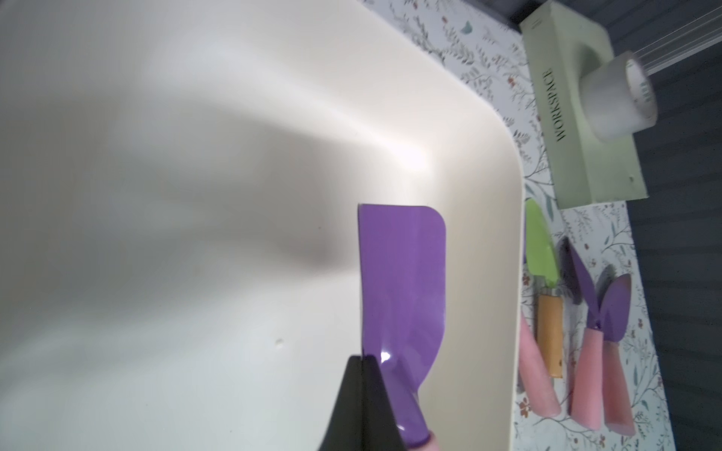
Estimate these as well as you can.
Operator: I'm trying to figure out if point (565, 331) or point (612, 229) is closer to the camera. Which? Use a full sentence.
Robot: Of point (565, 331) and point (612, 229), the shallower in depth is point (565, 331).
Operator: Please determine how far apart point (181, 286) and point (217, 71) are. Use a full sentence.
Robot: Between point (181, 286) and point (217, 71), the distance is 13.2 cm.
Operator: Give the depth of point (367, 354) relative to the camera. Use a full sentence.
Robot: From the viewpoint of this photo, point (367, 354) is 9.3 cm away.
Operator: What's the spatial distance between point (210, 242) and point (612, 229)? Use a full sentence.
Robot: The distance of point (210, 242) from point (612, 229) is about 58.4 cm.
